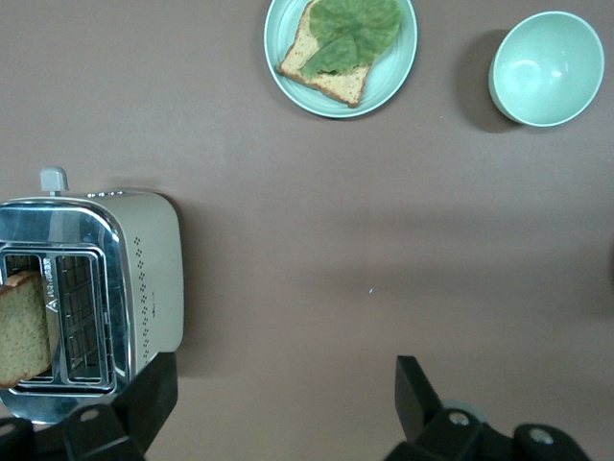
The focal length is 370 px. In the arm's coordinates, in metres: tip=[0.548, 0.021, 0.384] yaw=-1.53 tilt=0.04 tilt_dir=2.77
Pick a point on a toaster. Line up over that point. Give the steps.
Toaster: at (103, 249)
Going straight down, the gripper lands at: (307, 245)
Error right in the picture ≈ -0.202 m
Error up in the picture ≈ 0.026 m
Picture right, in the arm's axes = (cos(yaw), sin(yaw)) = (cos(-1.53), sin(-1.53)) = (0.041, -0.999)
Picture up, in the arm's axes = (-sin(yaw), cos(yaw)) = (0.999, 0.041)
Move = error right · picture right + error up · picture up = -0.202 · (0.041, -0.999) + 0.026 · (0.999, 0.041) = (0.018, 0.203) m
Target = tip + move = (0.548, 0.021) + (0.018, 0.203) = (0.566, 0.224) m
Distance to move = √(0.018² + 0.203²) = 0.204 m
Lined up to begin with (within 0.02 m)? 0.204 ≥ 0.02, so no
